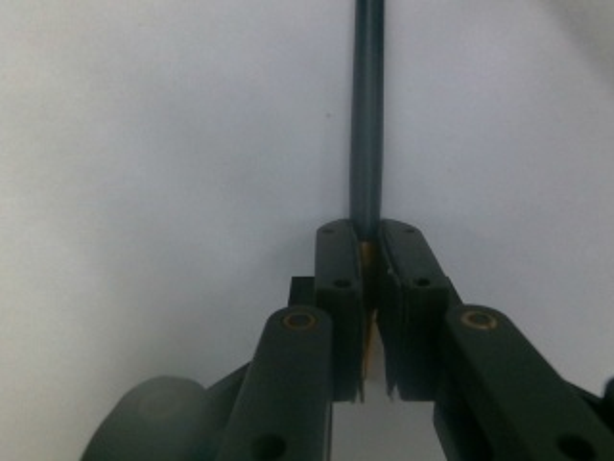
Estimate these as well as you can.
For my depth test, please say which of the spot at pixel (396, 256) and the stick seen at (365, 116) is the farther object. Format: JSON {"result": "stick seen at (365, 116)"}
What's the depth to the spot at pixel (603, 98)? (Unit: m) Format: JSON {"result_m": 0.100}
What's the depth to the spot at pixel (35, 371)? (Unit: m) Format: JSON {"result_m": 0.116}
the depth at the spot at pixel (75, 73)? (Unit: m) Format: JSON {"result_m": 0.106}
What distance is the spot at pixel (141, 72) from the camera at? (Unit: m) Format: JSON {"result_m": 0.105}
What's the as-the-crow-flies distance from the spot at pixel (396, 77) to the stick seen at (365, 116)? (Unit: m) Format: JSON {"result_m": 0.013}
What depth does the camera see the spot at pixel (396, 77) at? (Unit: m) Format: JSON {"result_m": 0.102}
Say the depth of the spot at pixel (281, 256). (Unit: m) Format: JSON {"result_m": 0.109}
